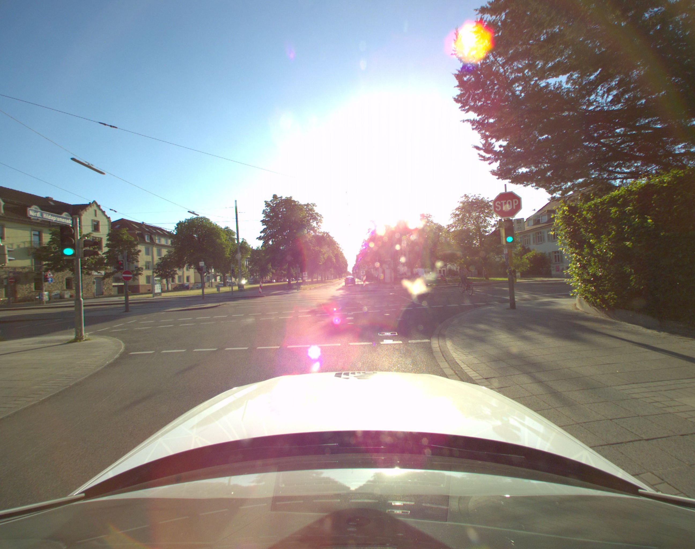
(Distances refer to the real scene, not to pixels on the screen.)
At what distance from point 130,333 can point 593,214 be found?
13.3 m

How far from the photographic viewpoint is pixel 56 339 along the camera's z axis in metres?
7.71

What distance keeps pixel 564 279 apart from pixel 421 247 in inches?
1077

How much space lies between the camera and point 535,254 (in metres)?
37.1

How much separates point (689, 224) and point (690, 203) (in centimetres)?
34

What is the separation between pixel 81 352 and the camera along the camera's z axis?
5796 millimetres

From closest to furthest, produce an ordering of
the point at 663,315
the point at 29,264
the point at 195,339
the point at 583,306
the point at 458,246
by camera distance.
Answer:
the point at 663,315
the point at 195,339
the point at 583,306
the point at 458,246
the point at 29,264

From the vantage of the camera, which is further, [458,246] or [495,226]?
[458,246]

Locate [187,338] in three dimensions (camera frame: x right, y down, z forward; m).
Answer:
(-4.49, 1.75, 7.07)

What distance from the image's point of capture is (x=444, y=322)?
801 centimetres

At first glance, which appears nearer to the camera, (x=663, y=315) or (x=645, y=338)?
(x=645, y=338)

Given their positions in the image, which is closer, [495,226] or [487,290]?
[487,290]

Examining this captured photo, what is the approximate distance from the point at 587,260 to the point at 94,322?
18.0 m

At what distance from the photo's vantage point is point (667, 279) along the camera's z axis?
15.8ft

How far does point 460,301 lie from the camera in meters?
12.4

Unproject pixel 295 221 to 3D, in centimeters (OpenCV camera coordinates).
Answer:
(-780, -694, 3580)

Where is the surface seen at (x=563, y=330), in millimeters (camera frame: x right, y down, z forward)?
(4475, 1212, 5521)

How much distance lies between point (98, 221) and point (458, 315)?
65.7 meters

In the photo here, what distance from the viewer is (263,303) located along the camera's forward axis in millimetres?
14981

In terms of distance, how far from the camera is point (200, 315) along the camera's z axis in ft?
37.8

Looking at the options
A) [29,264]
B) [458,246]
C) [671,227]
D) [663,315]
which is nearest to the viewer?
[671,227]

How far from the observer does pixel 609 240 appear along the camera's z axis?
18.9 ft

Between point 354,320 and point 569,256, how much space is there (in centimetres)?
660
